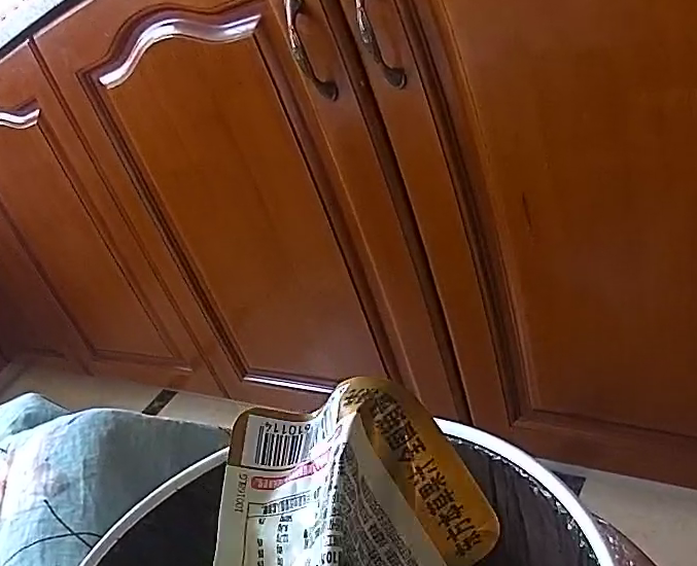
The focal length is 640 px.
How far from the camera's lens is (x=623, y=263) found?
22.76 inches

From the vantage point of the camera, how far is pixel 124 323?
1138 mm

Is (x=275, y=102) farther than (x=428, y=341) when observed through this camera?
No

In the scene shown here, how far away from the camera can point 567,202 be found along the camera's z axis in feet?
1.890

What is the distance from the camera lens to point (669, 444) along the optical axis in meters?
0.659

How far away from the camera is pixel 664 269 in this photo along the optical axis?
1.826 ft

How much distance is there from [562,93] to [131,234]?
679 millimetres

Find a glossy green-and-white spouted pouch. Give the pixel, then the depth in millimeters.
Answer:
(308, 518), 129 millimeters

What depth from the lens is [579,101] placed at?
512 mm

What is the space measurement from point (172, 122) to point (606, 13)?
52.0cm

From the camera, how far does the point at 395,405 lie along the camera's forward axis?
145 mm

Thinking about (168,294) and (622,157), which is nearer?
(622,157)

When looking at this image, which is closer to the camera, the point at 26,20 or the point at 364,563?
the point at 364,563

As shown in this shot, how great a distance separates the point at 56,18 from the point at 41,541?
2.350 ft

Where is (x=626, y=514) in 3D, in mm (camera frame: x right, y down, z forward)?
(353, 270, 699)

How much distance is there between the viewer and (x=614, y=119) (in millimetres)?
504

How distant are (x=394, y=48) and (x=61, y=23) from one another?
466 mm

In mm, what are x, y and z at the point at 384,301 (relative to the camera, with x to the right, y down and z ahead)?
(43, 21, 764)
